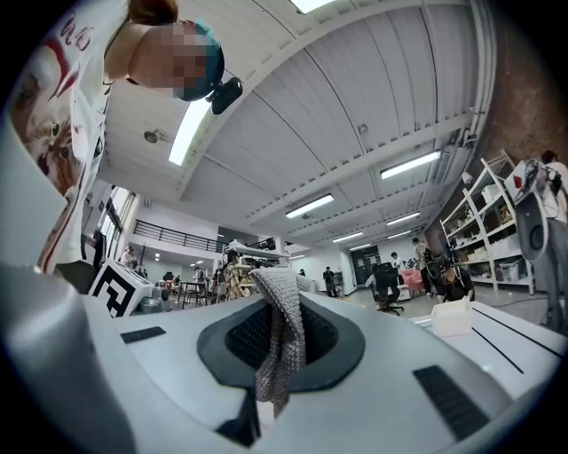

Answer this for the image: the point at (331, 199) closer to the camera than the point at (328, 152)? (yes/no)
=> no
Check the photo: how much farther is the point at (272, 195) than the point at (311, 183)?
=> 0.42 m
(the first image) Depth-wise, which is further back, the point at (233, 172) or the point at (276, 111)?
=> the point at (233, 172)
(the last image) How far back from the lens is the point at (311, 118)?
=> 1.54 m
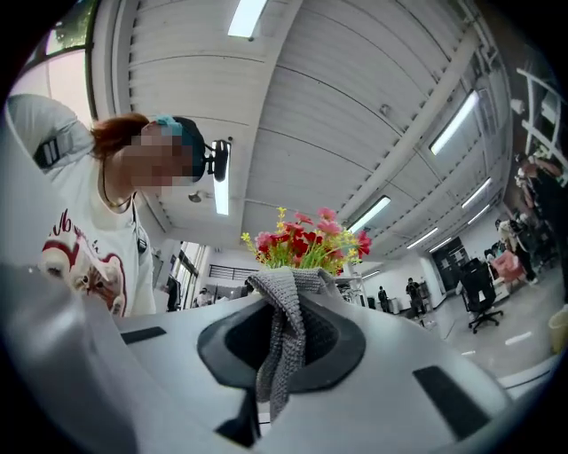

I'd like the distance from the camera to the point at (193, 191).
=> 2.20 m
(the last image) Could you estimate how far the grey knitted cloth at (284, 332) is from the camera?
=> 0.08 m
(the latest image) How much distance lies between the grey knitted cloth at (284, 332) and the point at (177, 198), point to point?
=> 3.19 m
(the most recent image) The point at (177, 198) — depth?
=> 2.29 m
